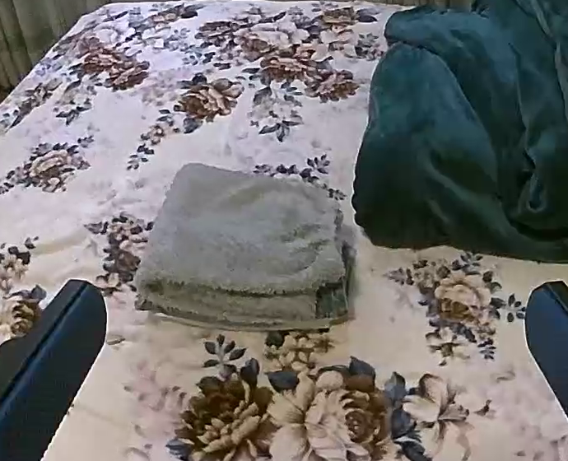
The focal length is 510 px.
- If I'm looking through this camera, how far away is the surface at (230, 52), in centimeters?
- The camera is 131.5 centimeters from the surface at (230, 52).
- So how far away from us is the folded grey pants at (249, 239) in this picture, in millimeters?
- I'd estimate 734 millimeters.
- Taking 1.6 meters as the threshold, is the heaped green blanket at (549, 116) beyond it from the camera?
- No.
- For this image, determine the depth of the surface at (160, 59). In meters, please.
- Roughly 1.324 meters from the viewpoint.
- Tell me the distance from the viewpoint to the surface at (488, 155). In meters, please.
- Roughly 0.789 meters from the viewpoint.
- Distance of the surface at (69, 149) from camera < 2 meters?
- Yes.
